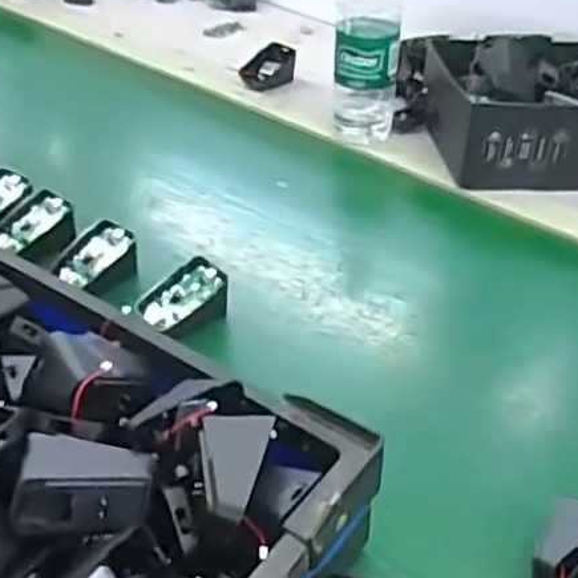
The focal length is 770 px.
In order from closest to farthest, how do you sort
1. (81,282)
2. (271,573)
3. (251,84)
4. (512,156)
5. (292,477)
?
(271,573), (292,477), (81,282), (512,156), (251,84)

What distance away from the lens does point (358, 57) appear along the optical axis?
796mm

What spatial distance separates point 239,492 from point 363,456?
0.212ft

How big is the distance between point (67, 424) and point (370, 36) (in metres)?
0.577

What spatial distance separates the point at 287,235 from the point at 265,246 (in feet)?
0.124

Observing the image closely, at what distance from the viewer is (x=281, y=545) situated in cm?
36.1

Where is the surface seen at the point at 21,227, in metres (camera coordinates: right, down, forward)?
(-0.226, -0.051, 0.685)

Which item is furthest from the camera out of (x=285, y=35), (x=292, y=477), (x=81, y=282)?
(x=285, y=35)

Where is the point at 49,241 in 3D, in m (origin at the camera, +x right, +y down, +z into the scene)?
(-0.204, -0.040, 0.688)

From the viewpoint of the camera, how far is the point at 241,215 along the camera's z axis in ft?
2.503

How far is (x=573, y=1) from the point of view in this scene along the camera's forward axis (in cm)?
107.1

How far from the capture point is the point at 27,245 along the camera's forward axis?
67.7 centimetres

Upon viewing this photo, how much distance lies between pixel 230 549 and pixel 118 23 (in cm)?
91.8

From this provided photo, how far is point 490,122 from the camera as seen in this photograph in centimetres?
73.7

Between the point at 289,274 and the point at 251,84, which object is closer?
the point at 289,274

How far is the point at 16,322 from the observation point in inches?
19.86

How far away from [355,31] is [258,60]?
184 millimetres

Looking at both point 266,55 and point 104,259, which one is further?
point 266,55

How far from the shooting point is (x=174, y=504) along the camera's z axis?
391 mm

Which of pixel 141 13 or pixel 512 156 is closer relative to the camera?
pixel 512 156

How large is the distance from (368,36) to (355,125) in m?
0.093

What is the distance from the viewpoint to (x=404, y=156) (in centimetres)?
84.1

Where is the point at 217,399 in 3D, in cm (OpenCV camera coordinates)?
(-3.9, 6.1, 42.2)
